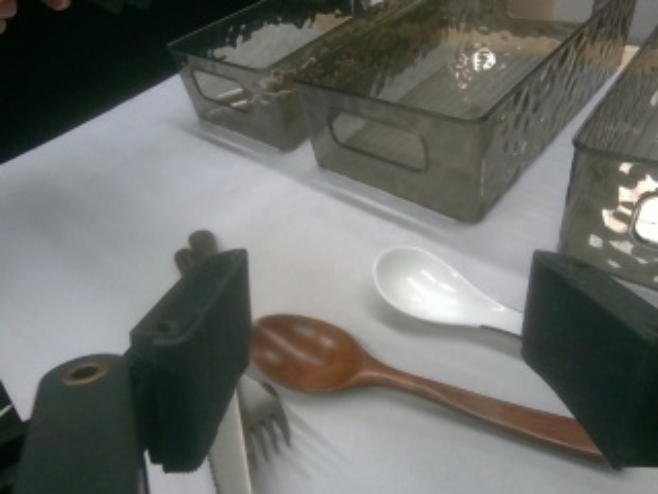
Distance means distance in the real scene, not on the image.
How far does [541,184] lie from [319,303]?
17.4cm

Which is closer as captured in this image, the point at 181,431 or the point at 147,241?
the point at 181,431

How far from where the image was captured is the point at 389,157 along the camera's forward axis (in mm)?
301

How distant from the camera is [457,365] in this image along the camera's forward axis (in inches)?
8.75

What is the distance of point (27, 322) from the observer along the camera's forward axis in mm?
312

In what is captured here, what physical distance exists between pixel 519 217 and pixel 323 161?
0.157 meters

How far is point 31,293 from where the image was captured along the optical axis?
1.095 feet

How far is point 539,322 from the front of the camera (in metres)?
0.092

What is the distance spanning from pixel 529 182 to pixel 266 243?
0.623 ft

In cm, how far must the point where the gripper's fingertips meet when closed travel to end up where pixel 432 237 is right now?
18.5

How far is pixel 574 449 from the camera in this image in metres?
0.179

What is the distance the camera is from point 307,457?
0.206 meters

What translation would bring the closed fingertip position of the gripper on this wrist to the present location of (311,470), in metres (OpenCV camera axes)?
(-0.021, 0.094, 0.090)

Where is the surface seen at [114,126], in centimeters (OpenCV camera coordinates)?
(-24.2, -13.6, 51.4)

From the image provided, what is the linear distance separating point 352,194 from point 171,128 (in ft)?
0.814

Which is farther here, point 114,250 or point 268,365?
point 114,250

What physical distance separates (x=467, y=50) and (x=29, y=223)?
1.501 feet

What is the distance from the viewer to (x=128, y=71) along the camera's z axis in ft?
2.696

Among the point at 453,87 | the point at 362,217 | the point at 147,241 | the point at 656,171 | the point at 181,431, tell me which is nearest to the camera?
the point at 181,431

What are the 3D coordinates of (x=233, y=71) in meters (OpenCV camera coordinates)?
(-0.078, -0.145, 0.372)

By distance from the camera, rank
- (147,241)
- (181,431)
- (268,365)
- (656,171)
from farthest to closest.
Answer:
(147,241) → (268,365) → (656,171) → (181,431)

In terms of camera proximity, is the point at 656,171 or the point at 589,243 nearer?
the point at 656,171

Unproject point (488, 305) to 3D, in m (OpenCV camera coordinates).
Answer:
(0.083, 0.031, 0.229)

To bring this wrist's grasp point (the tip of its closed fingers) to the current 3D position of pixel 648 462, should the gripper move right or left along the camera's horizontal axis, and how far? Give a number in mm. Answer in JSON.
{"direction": "right", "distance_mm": 38}

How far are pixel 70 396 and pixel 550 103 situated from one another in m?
0.324

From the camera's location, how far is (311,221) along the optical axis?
32.6 cm

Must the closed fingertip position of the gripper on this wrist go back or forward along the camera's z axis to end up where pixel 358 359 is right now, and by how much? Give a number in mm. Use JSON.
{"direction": "forward", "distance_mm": 109}
